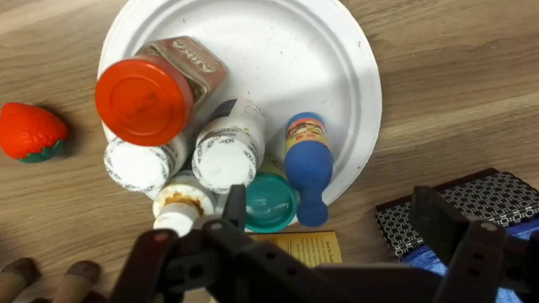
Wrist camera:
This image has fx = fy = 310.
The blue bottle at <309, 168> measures 1.2 inches across.
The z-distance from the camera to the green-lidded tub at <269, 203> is 9.1 inches.
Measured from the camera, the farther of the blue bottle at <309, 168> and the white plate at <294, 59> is the white plate.
